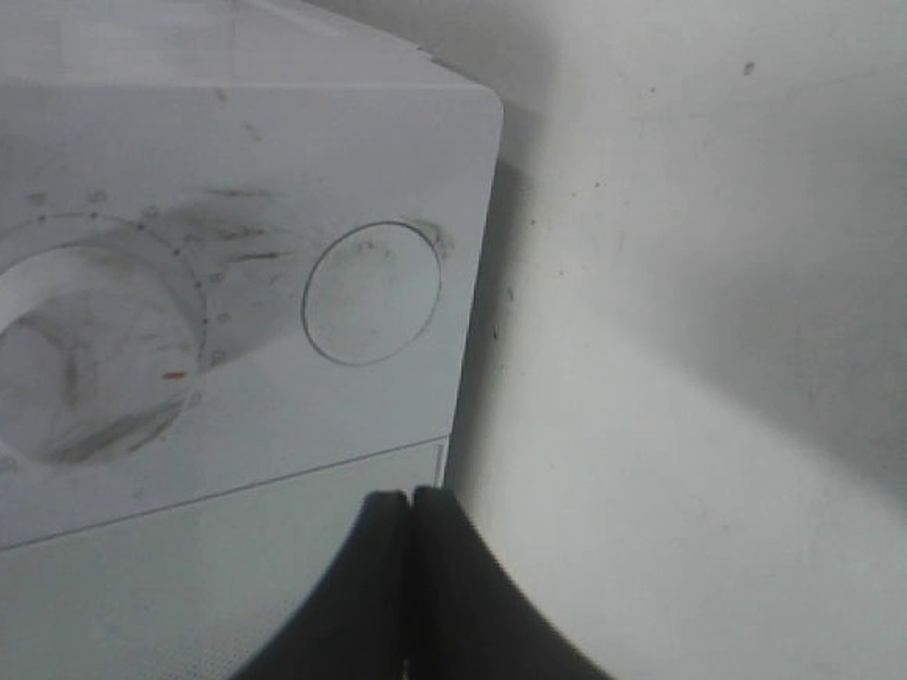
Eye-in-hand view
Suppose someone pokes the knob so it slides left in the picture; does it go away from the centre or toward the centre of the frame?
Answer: Away from the centre
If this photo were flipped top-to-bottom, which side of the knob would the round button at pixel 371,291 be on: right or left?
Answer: Right
